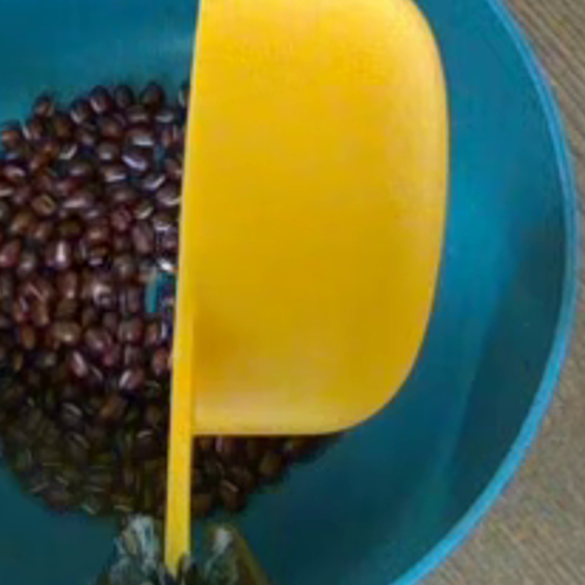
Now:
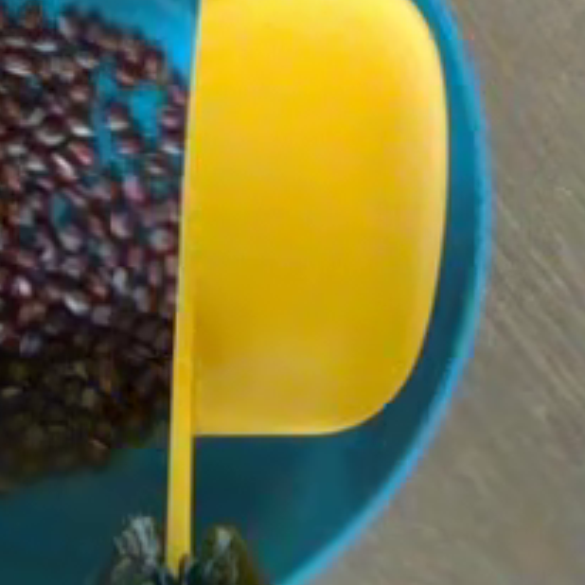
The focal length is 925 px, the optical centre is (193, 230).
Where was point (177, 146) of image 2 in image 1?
hidden
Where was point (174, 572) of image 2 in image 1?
on the gripper
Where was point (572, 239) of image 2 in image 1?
out of view
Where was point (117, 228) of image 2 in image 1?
hidden
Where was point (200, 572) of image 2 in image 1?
on the gripper
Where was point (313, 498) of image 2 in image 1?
[420, 519]
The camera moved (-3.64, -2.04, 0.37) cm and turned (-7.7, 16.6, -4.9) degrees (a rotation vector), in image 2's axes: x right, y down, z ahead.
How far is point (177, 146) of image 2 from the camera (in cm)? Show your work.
Same point in image 1: hidden, so can't triangulate
Estimated depth ≈ 22.6 cm
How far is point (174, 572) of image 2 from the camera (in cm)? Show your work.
Same point in image 1: it moves with the camera, so can't triangulate
Estimated depth ≈ 8.0 cm
